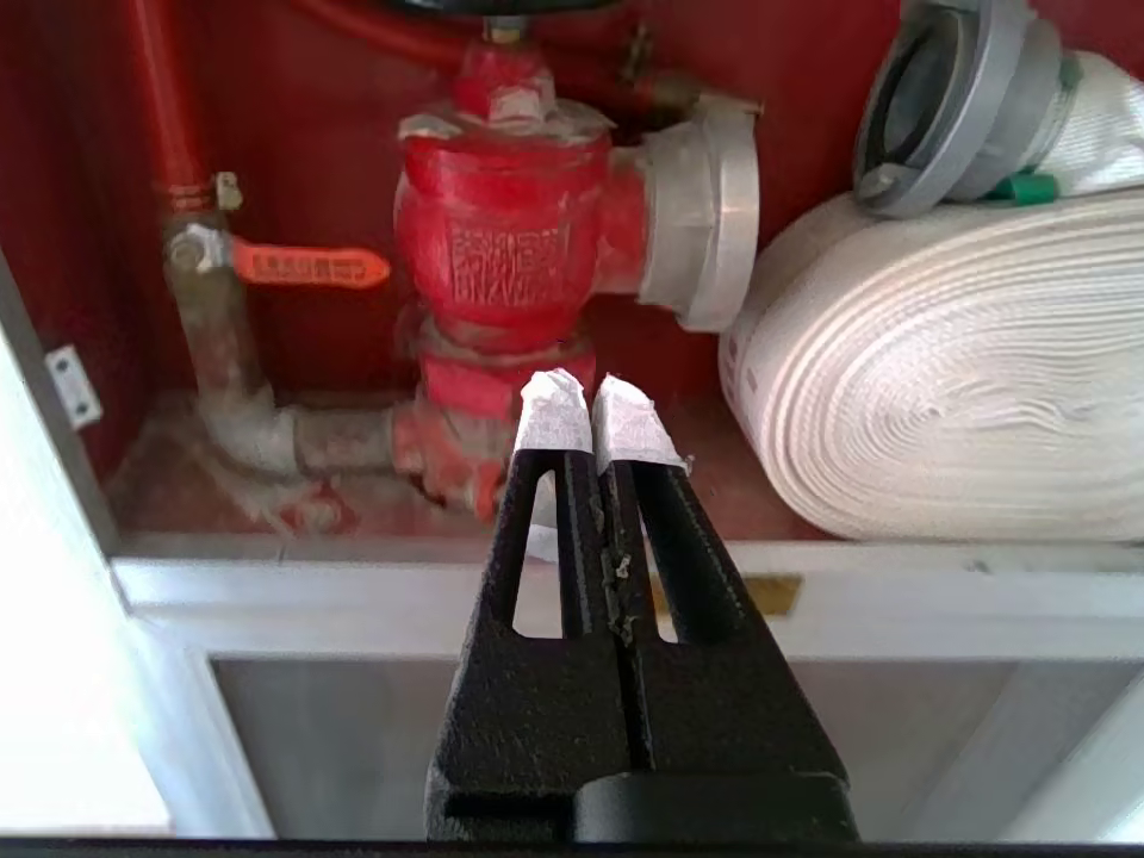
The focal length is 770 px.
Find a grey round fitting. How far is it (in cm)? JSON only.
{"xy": [967, 91], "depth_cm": 31.9}
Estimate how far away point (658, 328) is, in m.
0.513
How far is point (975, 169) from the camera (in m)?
0.336
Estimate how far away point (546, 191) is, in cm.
33.5
